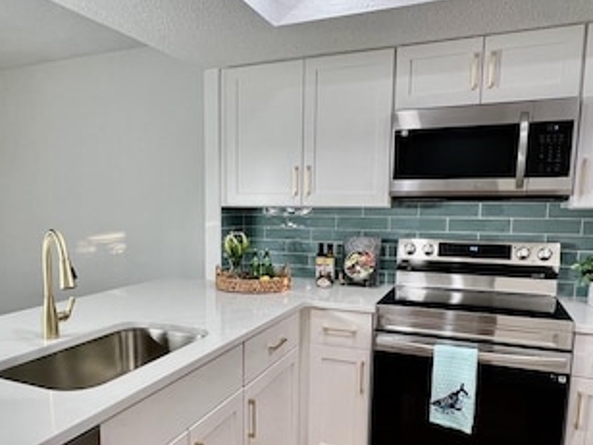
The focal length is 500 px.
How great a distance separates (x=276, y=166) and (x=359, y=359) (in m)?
1.09

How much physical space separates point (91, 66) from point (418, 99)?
2337 millimetres

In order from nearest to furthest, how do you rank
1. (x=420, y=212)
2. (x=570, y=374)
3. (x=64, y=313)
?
(x=64, y=313)
(x=570, y=374)
(x=420, y=212)

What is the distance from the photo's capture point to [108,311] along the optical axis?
79.6 inches

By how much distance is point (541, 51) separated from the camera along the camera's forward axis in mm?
2277

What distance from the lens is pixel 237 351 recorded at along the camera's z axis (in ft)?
5.62

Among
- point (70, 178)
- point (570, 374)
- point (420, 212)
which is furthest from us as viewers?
point (70, 178)

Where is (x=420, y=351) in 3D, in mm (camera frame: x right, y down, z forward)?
(514, 559, 2128)

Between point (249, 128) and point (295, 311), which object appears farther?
point (249, 128)

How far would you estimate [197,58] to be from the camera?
2608 mm

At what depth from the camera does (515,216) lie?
257cm

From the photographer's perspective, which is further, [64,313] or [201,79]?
[201,79]

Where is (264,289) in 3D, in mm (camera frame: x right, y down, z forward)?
(-173, 350, 2479)

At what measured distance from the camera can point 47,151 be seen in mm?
3705

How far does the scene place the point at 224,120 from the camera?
281 cm

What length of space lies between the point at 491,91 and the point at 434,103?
0.24 metres

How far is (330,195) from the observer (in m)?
2.60

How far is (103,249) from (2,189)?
1141mm

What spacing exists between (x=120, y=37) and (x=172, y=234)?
1.26 meters

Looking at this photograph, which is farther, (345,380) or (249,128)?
(249,128)

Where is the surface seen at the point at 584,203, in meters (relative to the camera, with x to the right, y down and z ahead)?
(1.19, -0.06, 2.25)

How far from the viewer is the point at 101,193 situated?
353 centimetres

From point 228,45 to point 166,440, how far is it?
180cm
